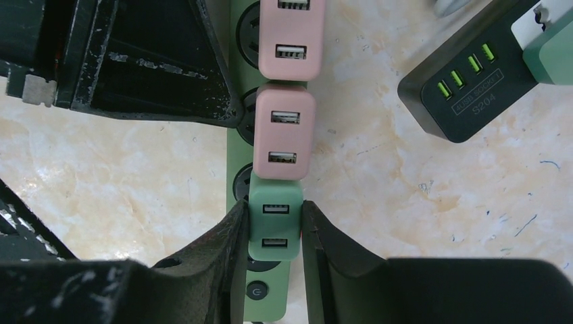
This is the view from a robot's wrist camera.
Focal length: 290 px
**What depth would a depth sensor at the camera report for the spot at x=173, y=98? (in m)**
The depth is 0.129 meters.

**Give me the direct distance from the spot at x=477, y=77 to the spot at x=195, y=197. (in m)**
It comes to 0.201 meters.

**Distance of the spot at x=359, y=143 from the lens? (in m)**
Looks like 0.211 meters.

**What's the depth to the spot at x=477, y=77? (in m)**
0.170 meters, roughly.

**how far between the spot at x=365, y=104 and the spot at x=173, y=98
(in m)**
About 0.128 meters.

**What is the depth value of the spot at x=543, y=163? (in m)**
I'd estimate 0.225 meters.

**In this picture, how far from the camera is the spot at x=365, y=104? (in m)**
It's 0.202 meters away.

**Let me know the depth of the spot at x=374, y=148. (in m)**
Its depth is about 0.213 meters.

